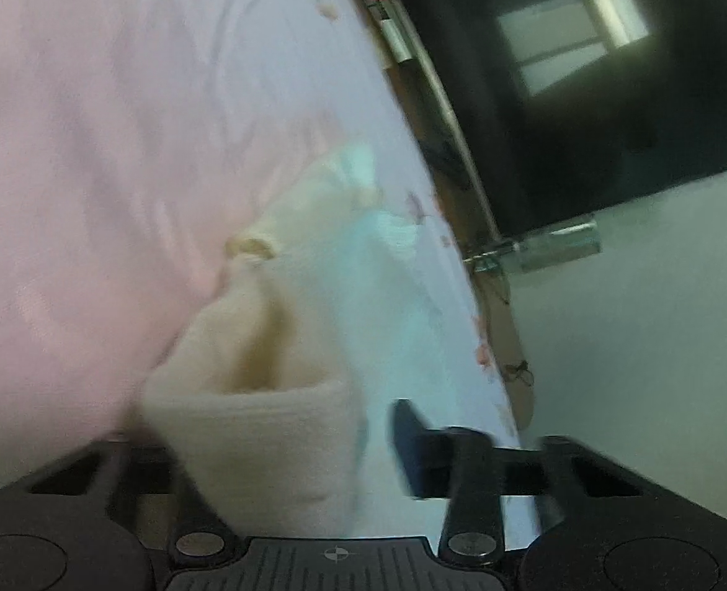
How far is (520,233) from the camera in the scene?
846mm

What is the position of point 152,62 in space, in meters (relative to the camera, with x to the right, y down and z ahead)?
(-0.062, -0.070, 0.116)

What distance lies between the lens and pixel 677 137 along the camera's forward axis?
2.213ft

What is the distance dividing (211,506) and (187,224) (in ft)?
0.248

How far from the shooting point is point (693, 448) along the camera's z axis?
3.684 feet

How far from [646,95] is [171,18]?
0.836 metres

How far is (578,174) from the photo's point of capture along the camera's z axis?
769 millimetres

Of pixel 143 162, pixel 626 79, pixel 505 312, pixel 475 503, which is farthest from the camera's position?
pixel 505 312

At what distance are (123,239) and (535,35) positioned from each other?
0.836 meters

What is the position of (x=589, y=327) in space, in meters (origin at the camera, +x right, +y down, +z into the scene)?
(0.595, 0.083, 1.116)

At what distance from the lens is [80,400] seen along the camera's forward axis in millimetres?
77

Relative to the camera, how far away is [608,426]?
3.911ft

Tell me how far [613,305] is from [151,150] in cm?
119.8

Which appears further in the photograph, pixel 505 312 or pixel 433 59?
pixel 505 312

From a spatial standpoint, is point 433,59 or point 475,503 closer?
point 475,503

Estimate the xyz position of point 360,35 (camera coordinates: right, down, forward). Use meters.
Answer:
(-0.001, -0.218, 0.346)

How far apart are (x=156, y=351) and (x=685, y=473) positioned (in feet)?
5.327

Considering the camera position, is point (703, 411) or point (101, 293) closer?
point (101, 293)

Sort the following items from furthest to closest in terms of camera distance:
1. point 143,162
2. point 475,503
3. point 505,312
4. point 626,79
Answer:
point 505,312, point 626,79, point 143,162, point 475,503

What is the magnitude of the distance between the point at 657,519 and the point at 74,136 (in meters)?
0.138

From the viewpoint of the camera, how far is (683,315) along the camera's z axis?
102.3 centimetres

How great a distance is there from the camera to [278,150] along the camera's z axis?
6.92 inches

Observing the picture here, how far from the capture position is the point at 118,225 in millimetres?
95
